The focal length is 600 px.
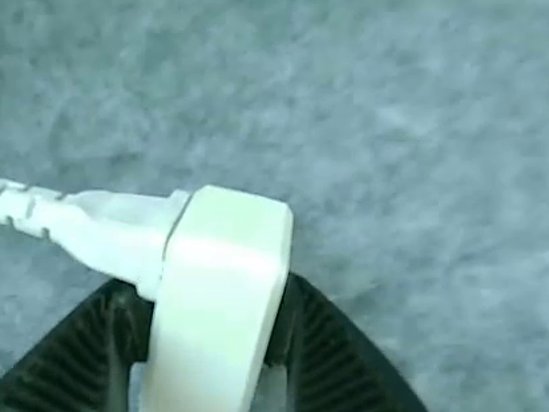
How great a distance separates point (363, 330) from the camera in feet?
0.47

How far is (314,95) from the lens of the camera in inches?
5.03

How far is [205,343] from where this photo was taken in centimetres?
10.8

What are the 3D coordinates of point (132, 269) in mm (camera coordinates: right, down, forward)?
(-26, 12, 108)

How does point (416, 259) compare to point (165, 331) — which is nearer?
point (165, 331)

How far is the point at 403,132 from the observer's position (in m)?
0.13

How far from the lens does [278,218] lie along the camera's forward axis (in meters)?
0.11

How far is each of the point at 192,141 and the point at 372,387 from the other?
67 mm

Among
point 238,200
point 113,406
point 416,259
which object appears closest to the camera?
point 113,406

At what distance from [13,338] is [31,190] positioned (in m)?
0.06

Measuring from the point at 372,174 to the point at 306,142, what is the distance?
16 millimetres

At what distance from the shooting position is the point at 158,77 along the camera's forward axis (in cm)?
13.1

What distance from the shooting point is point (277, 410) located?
0.15 m

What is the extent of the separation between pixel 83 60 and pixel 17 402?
2.99 inches

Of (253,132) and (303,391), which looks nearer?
(303,391)

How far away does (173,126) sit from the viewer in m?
0.13

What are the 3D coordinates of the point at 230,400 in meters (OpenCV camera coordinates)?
(-0.008, 0.036, 0.113)
